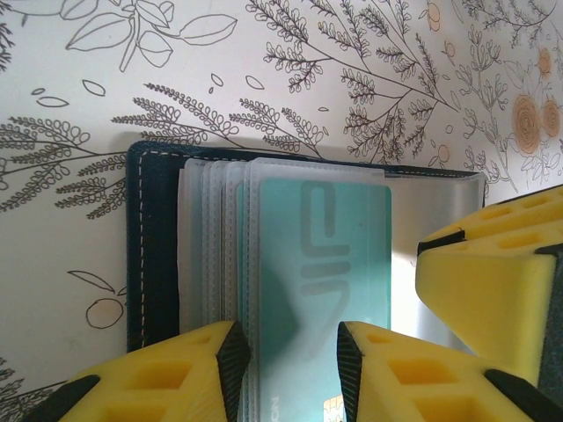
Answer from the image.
**In which direction, right or left, would the card holder seen at <155, 163> travel across the frame if it were brought toward the middle?
A. left
B. right**
B

**Is the right half of the image free of the part of the card holder seen at <155, 163>?
A. no
B. yes**
B

